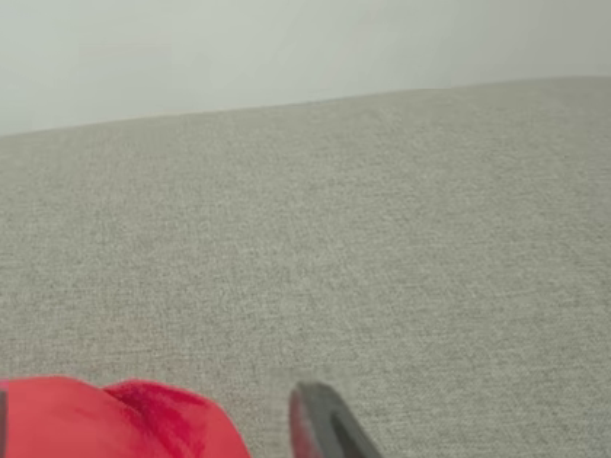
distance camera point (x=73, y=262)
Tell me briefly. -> The estimated depth of point (x=73, y=262) from the camera is 26.8 cm.
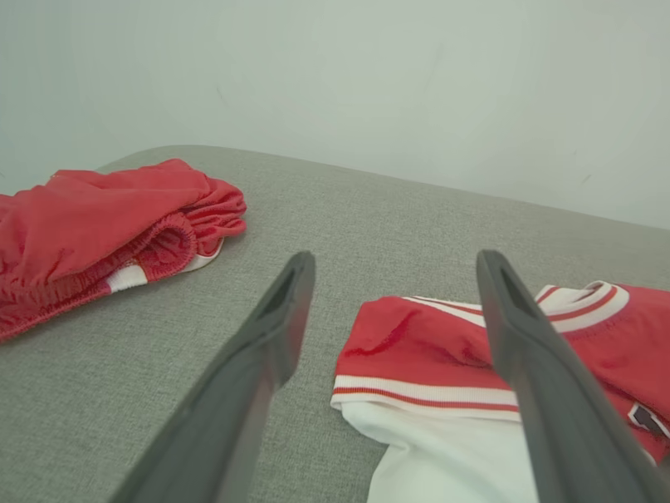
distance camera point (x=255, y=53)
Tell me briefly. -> The estimated depth of point (x=255, y=53) from the camera is 61.7 cm.
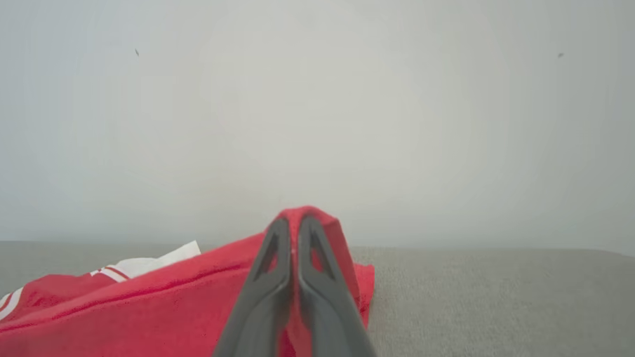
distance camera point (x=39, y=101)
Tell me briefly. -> The estimated depth of point (x=39, y=101) from the camera is 58.5 cm.
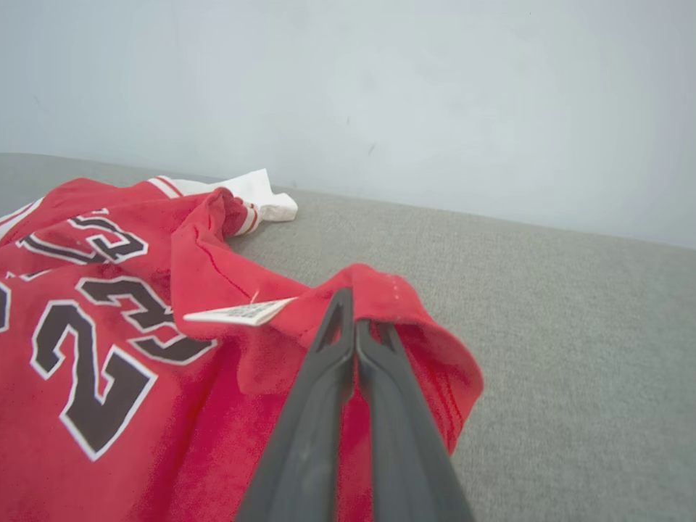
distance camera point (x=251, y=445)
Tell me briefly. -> The estimated depth of point (x=251, y=445) from the camera is 15.1 cm.
